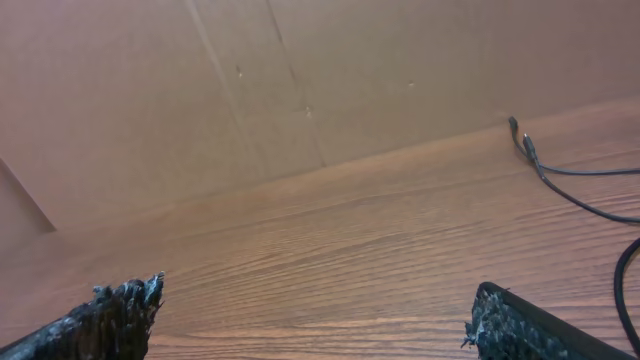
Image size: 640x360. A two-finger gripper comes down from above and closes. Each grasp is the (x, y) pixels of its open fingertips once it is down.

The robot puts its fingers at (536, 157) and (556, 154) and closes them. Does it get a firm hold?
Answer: No

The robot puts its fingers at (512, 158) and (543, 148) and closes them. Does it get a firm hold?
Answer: Yes

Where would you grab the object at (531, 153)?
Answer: [[521, 159], [543, 153]]

